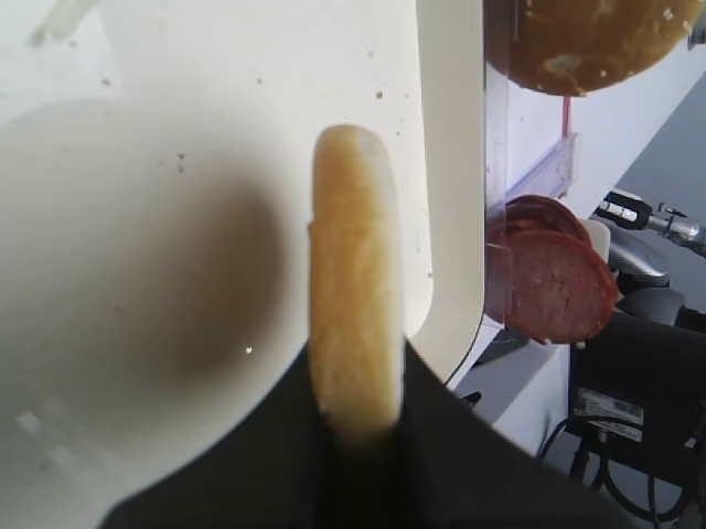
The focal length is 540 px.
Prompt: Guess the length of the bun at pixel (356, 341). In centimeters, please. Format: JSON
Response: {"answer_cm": 5.1}

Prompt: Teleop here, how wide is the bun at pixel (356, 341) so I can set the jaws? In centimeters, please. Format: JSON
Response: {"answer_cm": 1.4}

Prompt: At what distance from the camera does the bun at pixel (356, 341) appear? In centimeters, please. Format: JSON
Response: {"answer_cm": 7.8}

